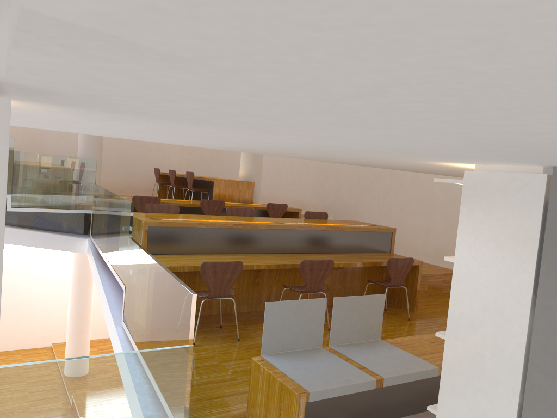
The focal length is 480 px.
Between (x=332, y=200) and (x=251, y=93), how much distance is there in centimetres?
883

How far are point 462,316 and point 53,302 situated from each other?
1031cm

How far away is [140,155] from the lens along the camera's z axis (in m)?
11.1

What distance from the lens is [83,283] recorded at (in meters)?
8.90

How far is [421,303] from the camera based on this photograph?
609 cm

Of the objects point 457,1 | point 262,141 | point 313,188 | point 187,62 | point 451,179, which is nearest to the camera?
point 457,1

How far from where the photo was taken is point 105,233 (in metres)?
5.78

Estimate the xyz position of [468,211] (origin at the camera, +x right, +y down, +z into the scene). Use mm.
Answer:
(771, 12, 1956)

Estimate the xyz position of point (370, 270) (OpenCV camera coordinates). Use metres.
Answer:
(1.12, 0.74, 5.86)

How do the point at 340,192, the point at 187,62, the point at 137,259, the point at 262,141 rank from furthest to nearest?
the point at 340,192 > the point at 137,259 > the point at 262,141 > the point at 187,62

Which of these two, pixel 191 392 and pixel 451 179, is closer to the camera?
pixel 451 179

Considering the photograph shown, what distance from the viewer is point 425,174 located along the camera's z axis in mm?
7507

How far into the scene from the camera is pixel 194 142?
2189 millimetres

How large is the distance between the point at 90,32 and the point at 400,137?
0.86 meters

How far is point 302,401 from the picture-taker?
8.11 feet

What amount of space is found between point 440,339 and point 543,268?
206cm

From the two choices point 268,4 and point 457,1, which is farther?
point 268,4

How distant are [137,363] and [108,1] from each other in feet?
7.67

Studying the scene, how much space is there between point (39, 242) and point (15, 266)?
392 centimetres

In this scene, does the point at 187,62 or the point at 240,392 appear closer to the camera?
the point at 187,62

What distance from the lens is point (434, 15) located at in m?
0.34

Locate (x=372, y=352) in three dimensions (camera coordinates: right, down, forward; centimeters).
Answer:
(62, 94, 316)

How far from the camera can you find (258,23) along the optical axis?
0.39 m
